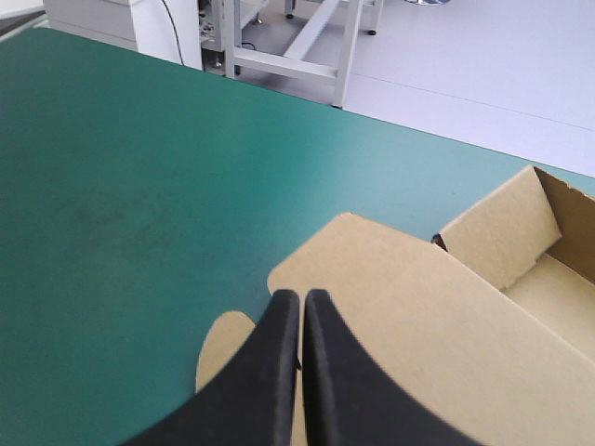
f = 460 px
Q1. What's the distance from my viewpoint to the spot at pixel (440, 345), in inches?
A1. 15.9 in

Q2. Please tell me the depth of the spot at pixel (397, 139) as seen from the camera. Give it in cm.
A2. 75.4 cm

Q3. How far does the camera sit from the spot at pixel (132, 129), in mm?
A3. 720 mm

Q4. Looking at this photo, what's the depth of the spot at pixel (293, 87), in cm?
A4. 236.9 cm

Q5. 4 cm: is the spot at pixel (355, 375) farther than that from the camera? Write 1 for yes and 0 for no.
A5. 1

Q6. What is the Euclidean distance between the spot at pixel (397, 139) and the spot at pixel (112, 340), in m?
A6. 0.514 m

